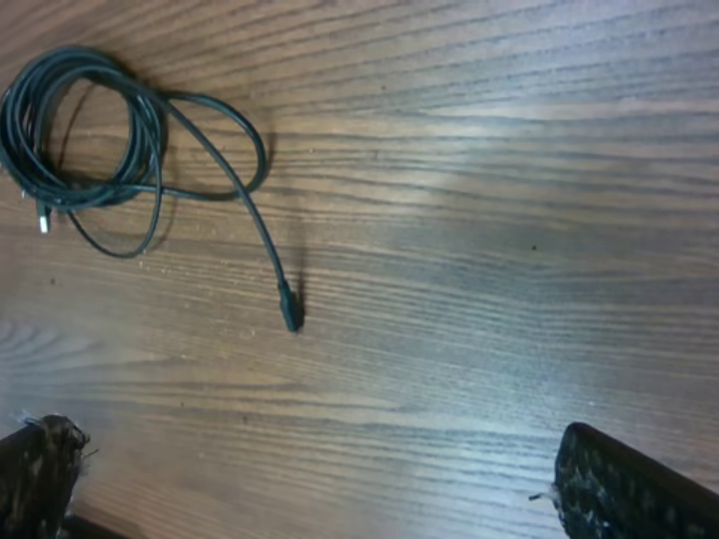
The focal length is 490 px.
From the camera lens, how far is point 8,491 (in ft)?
0.23

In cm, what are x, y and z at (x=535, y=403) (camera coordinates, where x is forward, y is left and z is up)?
(25.6, -9.0, -6.9)

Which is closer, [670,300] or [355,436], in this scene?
[670,300]

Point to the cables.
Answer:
[89,142]

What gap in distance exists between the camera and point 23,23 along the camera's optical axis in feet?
1.02

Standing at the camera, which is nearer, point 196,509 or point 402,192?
point 402,192

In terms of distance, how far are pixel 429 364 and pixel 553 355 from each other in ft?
0.21

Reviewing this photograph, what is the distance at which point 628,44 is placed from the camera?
0.655 feet

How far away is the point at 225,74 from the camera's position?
10.54 inches

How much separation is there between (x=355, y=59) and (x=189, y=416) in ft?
0.91

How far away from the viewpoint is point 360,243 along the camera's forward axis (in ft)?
0.88

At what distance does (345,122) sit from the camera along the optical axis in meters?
0.25

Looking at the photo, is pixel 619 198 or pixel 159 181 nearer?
pixel 619 198

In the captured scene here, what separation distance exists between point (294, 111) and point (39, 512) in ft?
0.73

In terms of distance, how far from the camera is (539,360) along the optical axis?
9.80 inches

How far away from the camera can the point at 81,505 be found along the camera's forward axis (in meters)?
0.46

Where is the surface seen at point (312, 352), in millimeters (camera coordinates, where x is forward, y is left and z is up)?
(300, 30, -51)

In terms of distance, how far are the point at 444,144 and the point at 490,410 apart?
143 mm
